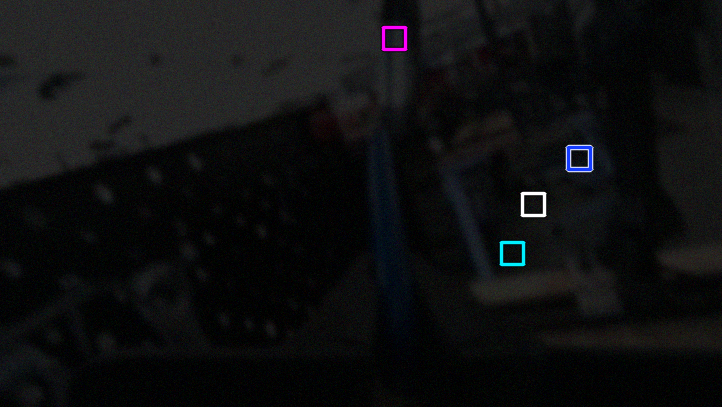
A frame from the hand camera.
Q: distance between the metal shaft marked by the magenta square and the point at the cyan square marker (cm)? 253.6 cm.
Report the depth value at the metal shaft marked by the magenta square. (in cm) 21.5 cm.
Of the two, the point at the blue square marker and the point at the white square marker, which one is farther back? The point at the white square marker.
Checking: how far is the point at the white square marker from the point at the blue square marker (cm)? 105.8 cm.
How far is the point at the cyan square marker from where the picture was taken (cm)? 251.2 cm.
